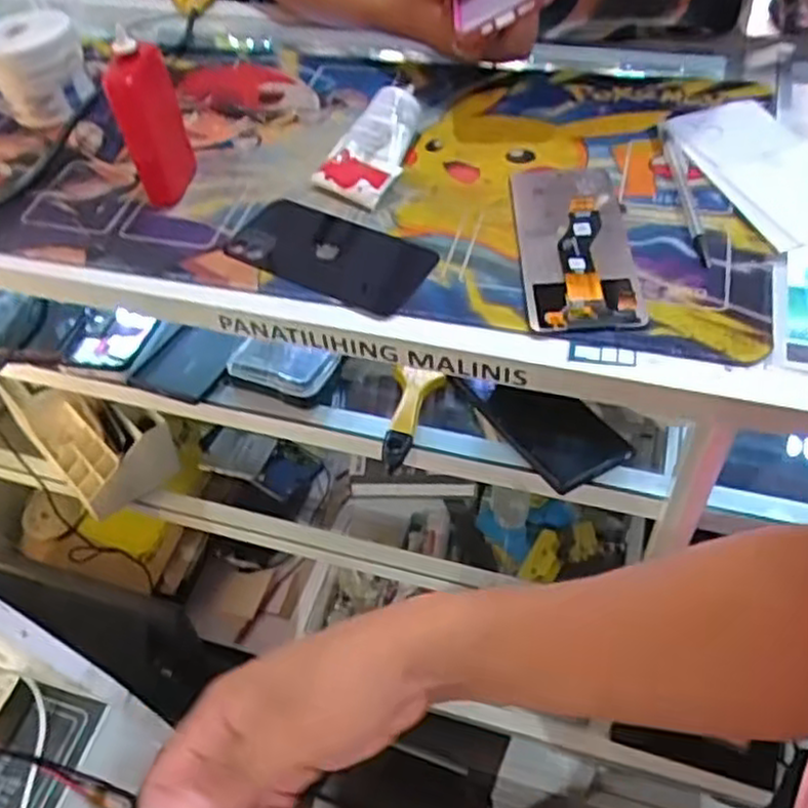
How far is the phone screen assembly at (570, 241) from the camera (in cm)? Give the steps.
Edges: (567, 169), (588, 330)
True span ≈ 10.6 cm
Apparent span = √((588 − 567)² + (330 − 169)²) = 162 px
Focal length ≈ 760 px
Distance = focal length × true span / apparent span = 760 × 10.6 / 162 = 49.7 cm
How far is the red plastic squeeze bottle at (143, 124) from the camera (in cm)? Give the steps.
Edges: (116, 52), (175, 204)
True span ≈ 11.1 cm
Apparent span = √((175 − 116)² + (204 − 52)²) = 163 px
Distance = focal length × true span / apparent span = 760 × 11.1 / 163 = 51.8 cm
